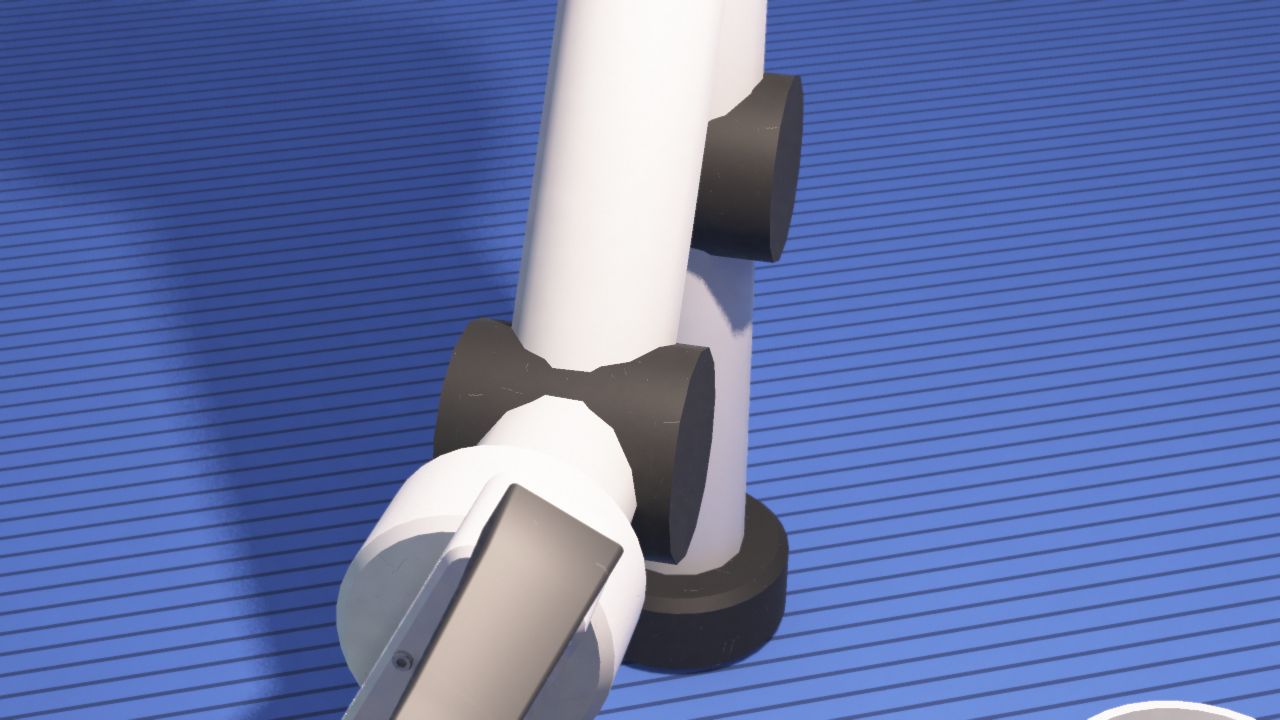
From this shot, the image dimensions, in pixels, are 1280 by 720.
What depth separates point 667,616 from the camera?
2.523 feet

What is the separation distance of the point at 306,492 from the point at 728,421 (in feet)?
0.725

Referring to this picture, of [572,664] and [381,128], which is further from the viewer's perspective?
[381,128]

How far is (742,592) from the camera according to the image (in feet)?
2.542

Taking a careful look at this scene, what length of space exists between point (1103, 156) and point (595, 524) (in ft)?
2.376

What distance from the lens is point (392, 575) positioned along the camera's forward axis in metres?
0.515

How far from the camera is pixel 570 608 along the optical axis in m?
0.424

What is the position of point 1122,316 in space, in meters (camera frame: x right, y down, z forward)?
(0.234, -0.021, 1.004)

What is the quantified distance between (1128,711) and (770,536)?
0.721 ft

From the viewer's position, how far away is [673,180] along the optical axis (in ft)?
1.966

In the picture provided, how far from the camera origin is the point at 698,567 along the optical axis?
30.69 inches

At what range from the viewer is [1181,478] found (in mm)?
893

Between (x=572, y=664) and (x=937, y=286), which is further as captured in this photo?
(x=937, y=286)

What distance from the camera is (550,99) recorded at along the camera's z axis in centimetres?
60.6

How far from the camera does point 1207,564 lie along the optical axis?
2.767 feet

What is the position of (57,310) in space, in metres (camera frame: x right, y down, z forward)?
(-0.283, -0.024, 1.004)

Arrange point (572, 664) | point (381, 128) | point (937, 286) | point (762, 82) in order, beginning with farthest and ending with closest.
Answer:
point (381, 128), point (937, 286), point (762, 82), point (572, 664)

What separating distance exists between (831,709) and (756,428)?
0.602ft

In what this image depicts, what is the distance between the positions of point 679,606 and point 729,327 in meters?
0.112

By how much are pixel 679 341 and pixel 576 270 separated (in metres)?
0.135

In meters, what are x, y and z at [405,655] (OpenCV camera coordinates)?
(-0.054, 0.068, 0.475)

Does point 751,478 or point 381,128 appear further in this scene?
point 381,128

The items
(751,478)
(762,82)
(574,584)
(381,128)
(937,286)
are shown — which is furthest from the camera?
(381,128)
